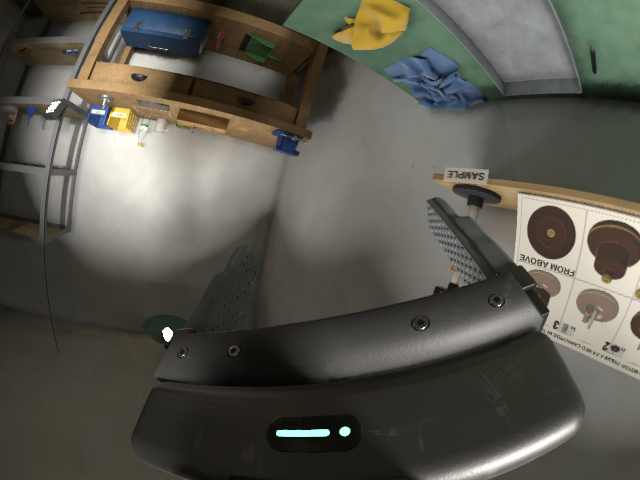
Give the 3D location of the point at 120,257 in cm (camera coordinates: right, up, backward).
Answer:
(-152.7, -13.4, -152.9)

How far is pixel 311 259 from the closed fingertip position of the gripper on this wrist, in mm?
1273

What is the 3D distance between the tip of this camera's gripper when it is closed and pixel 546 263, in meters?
0.467

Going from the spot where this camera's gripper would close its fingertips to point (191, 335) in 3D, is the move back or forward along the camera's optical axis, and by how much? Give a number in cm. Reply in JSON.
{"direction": "back", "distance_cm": 7.8}

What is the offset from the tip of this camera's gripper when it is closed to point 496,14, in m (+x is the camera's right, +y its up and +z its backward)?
(0.329, 0.431, -0.111)

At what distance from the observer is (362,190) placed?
1.110m

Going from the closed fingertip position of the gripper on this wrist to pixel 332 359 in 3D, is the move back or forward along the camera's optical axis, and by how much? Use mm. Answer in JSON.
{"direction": "back", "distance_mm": 98}

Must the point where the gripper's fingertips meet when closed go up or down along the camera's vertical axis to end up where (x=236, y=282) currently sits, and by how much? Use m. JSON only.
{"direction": "down", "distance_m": 0.025}

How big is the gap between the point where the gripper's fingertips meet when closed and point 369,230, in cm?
90.5

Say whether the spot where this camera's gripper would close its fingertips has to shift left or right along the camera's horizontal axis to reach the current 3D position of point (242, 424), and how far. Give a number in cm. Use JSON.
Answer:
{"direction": "left", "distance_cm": 2.7}

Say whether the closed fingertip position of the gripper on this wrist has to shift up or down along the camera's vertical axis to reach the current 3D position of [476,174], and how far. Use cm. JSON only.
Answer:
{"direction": "up", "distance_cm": 13.0}

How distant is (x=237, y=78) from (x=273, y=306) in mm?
1794

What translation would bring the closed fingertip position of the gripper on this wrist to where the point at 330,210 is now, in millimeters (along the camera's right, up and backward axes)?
(44, 151, -1167)

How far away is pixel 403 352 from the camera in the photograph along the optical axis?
5.0cm

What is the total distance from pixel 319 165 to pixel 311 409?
5.035 ft

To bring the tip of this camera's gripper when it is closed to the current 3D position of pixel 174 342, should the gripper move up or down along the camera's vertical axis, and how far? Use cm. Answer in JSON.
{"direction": "down", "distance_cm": 3.8}

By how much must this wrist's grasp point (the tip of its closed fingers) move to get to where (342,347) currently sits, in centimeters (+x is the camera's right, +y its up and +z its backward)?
(-0.5, -2.8, 9.6)

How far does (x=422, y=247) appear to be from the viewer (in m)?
0.792

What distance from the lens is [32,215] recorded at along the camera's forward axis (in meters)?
1.053

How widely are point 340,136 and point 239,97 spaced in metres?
0.611
